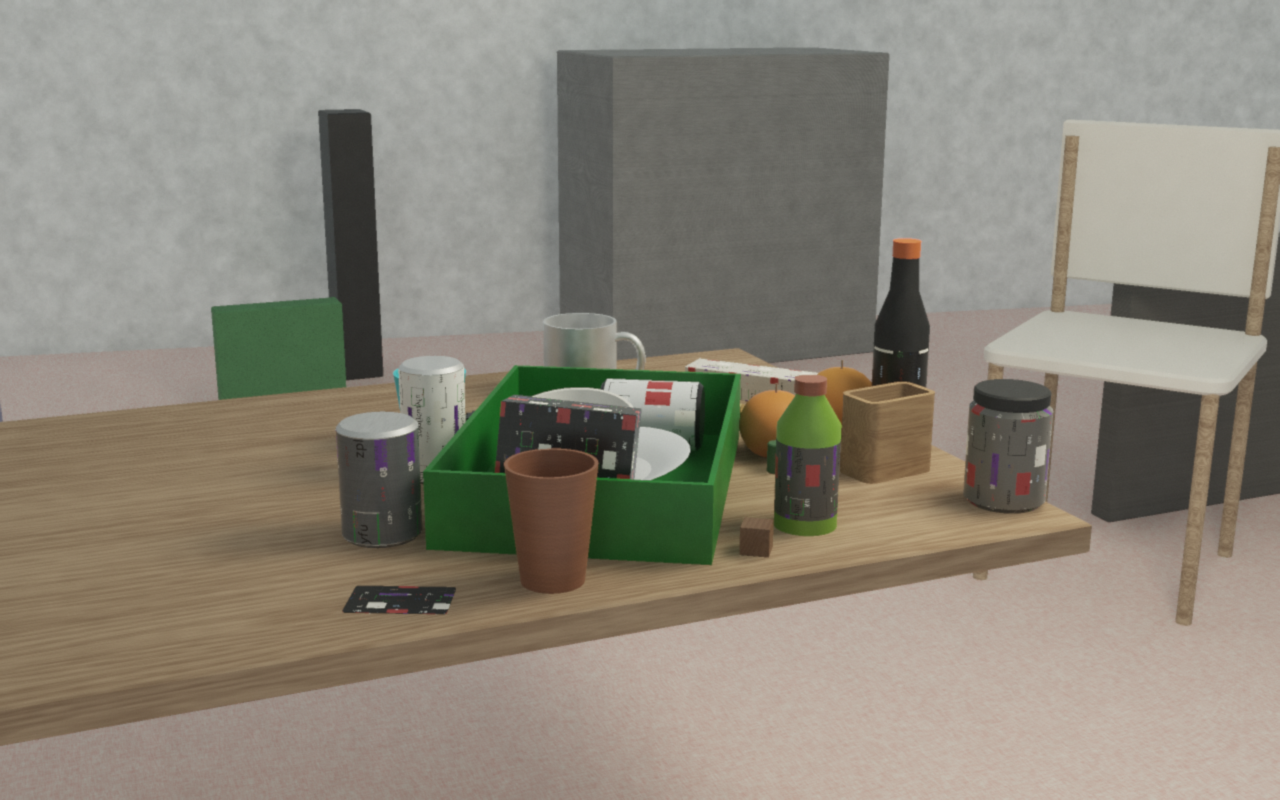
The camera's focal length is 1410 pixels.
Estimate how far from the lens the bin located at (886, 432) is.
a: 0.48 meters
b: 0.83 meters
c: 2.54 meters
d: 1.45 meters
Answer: d
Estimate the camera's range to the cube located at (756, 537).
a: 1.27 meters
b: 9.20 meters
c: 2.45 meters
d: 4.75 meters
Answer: a
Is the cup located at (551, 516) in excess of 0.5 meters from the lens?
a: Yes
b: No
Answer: a
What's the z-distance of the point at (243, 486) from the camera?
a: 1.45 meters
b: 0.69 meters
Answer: a
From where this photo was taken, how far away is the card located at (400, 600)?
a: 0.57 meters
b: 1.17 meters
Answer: b
